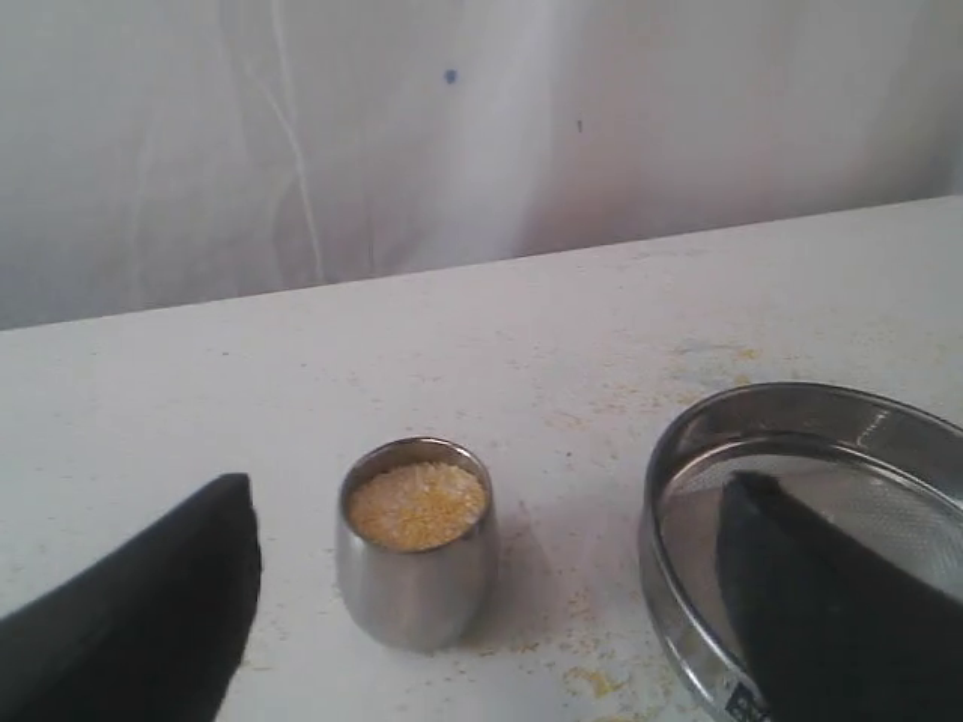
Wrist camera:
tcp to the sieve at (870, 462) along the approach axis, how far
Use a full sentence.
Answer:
For the fingertips to be even with the sieve at (870, 462), the arm must advance 26.5 centimeters.
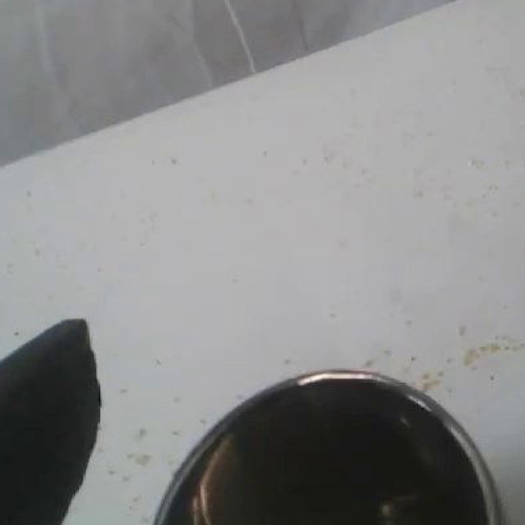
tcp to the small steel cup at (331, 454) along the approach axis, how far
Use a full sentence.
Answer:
For the fingertips to be even with the small steel cup at (331, 454), the arm must advance 2.6 centimeters.
